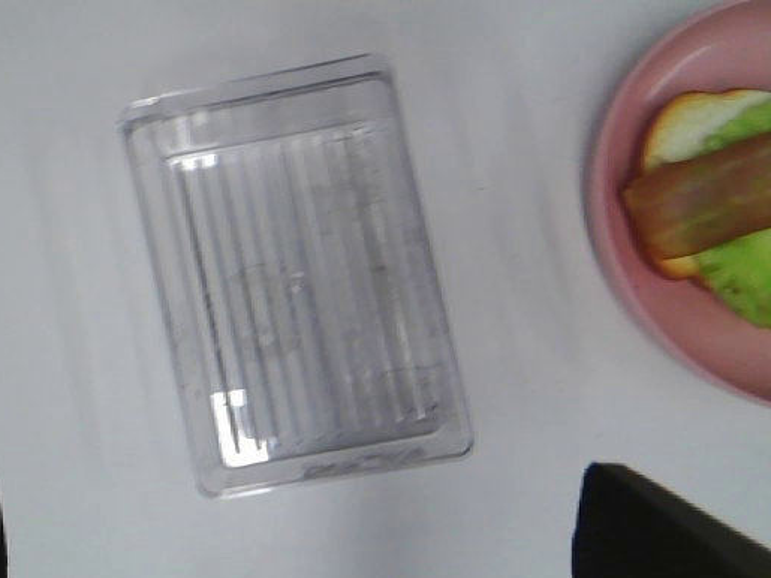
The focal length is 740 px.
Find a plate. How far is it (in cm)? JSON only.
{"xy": [716, 53], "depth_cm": 38.0}
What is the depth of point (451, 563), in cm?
38.5
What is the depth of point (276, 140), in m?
0.40
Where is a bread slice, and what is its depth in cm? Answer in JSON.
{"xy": [692, 116], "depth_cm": 36.8}
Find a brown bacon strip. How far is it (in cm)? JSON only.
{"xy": [705, 201], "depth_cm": 35.0}
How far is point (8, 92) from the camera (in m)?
0.41
